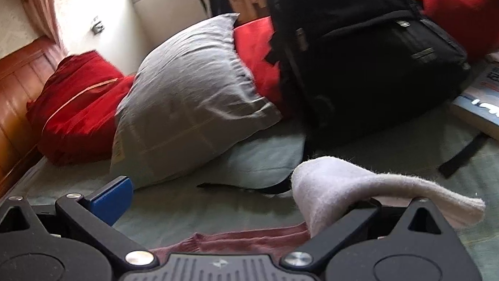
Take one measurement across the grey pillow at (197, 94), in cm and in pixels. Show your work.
True size ≈ 38.0 cm
Endpoints: (114, 138), (247, 68)
Apparent size = √((247 − 114)² + (138 − 68)²) = 150 px
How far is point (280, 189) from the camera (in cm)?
43.0
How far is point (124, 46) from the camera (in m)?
2.203
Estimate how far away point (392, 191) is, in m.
0.081
